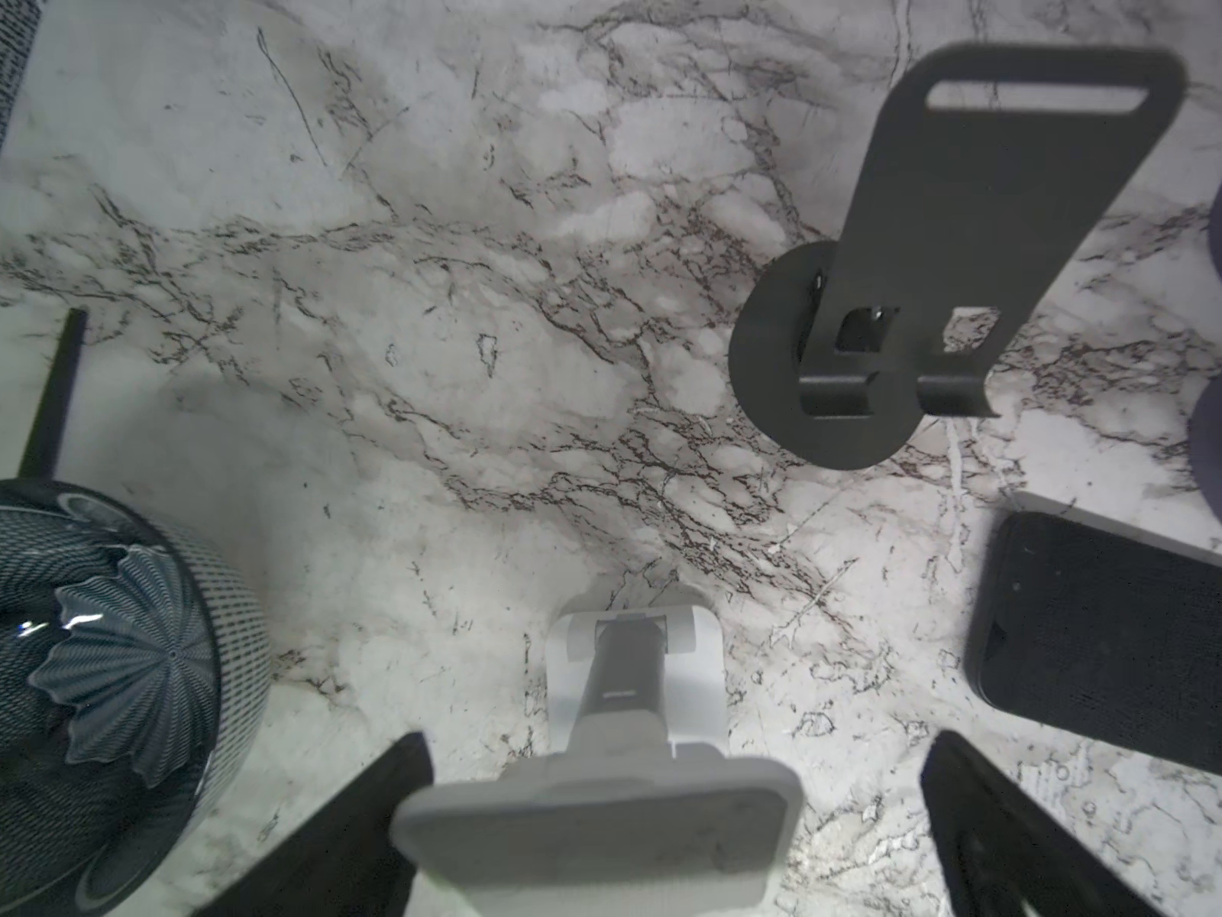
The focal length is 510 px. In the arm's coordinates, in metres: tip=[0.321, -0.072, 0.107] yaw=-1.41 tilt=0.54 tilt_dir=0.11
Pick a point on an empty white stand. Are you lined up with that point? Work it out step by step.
Empty white stand: at (596, 826)
Going straight down, the gripper lands at: (671, 767)
Error right in the picture ~ -0.011 m
Error up in the picture ~ -0.002 m
Picture right, in the arm's axes = (cos(yaw), sin(yaw)) = (cos(-1.41), sin(-1.41)) = (0.160, -0.987)
Picture up, in the arm's axes = (-sin(yaw), cos(yaw)) = (0.987, 0.160)
Move = error right * picture right + error up * picture up = -0.011 * (0.160, -0.987) + (-0.002) * (0.987, 0.160) = (-0.004, 0.011) m
Target = tip + move = (0.321, -0.072) + (-0.004, 0.011) = (0.317, -0.061) m
Distance to move = sqrt((-0.004)**2 + 0.011**2) = 0.012 m
Lined up (within 0.02 m)? 0.012 < 0.02, so yes
